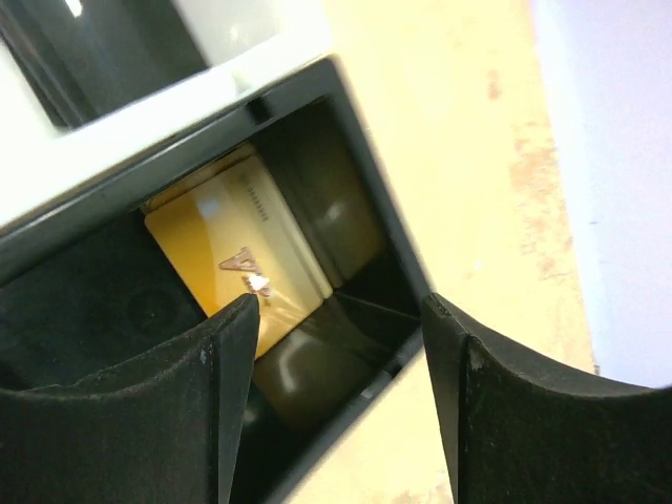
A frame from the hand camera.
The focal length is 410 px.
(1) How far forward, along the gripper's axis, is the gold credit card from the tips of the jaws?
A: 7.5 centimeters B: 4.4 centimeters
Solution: B
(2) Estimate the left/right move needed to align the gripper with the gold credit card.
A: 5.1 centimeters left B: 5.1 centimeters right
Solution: A
